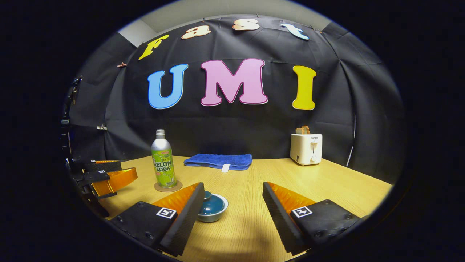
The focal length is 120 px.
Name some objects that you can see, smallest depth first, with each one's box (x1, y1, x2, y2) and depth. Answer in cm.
- blue lidded bowl: [198, 191, 228, 222], 15.9 cm
- green melon soda bottle: [151, 129, 177, 188], 28.0 cm
- round brown coaster: [154, 180, 183, 192], 32.5 cm
- white toaster: [290, 134, 322, 165], 47.6 cm
- pink letter M: [201, 59, 268, 106], 57.7 cm
- yellow letter I: [292, 66, 316, 110], 58.0 cm
- blue towel: [184, 154, 252, 170], 59.1 cm
- blue letter U: [147, 64, 188, 109], 63.5 cm

